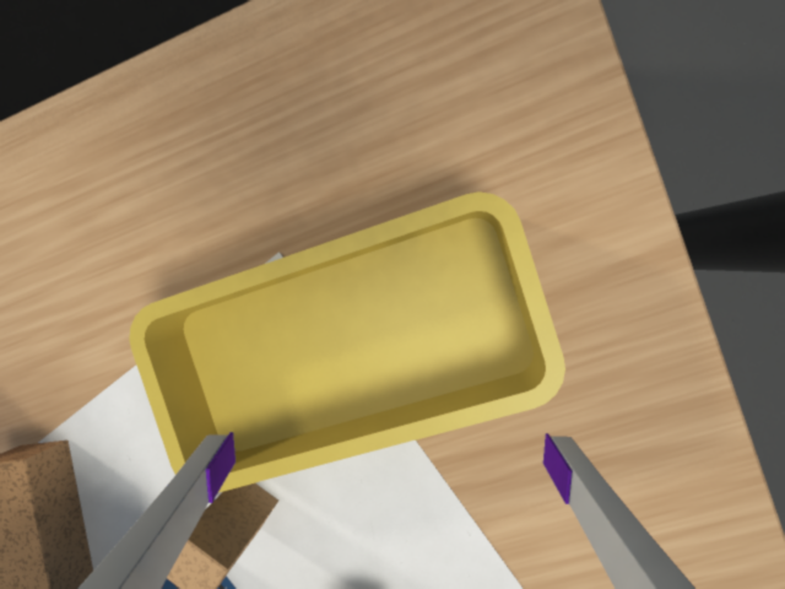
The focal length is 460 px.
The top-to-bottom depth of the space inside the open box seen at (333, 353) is 35 mm.
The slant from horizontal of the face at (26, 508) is 1°.
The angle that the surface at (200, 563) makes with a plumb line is 90°.
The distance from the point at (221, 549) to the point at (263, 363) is 95 mm.
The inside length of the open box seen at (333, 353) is 191 mm.
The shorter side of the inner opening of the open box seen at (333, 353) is 88 mm.
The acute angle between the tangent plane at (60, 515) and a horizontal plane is 90°.
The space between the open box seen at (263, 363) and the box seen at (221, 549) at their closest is 9 mm.
